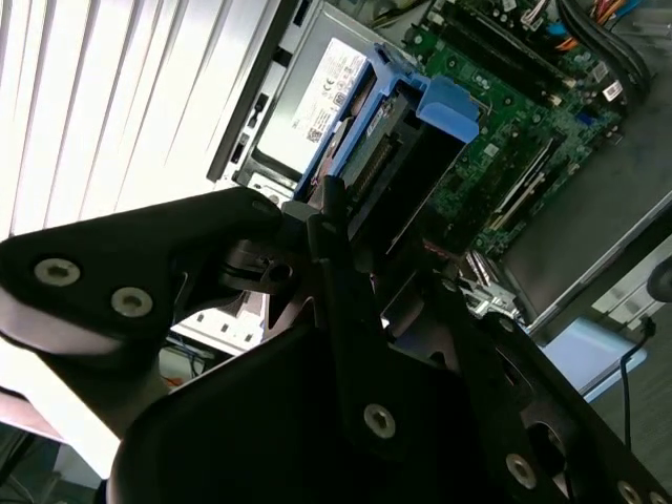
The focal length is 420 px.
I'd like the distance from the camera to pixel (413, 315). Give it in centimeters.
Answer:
12.1cm
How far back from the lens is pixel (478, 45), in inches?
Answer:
16.2in
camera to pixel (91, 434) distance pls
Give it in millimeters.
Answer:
65mm
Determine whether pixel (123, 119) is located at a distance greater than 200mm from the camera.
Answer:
Yes
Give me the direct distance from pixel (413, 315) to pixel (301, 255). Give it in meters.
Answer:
0.038m
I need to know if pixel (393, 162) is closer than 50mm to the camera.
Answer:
No
